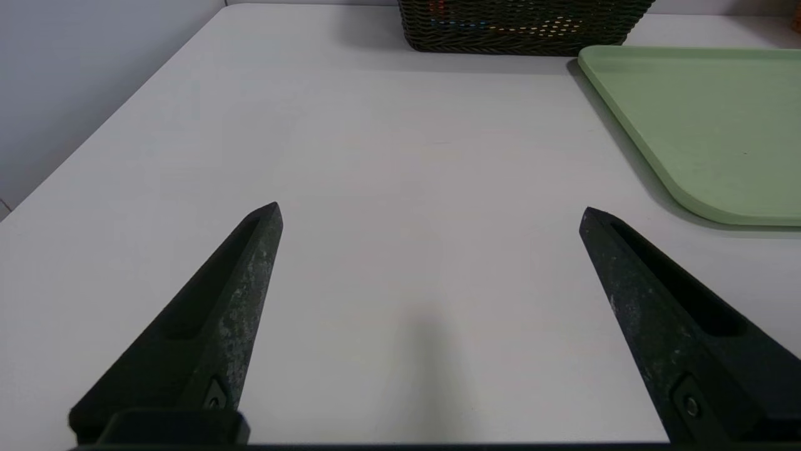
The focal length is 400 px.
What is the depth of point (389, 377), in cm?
17.9
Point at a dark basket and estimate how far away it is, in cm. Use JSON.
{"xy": [521, 27], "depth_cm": 41.0}
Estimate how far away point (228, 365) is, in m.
0.080
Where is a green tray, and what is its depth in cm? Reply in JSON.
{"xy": [704, 102], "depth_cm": 36.4}
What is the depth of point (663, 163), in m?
0.278
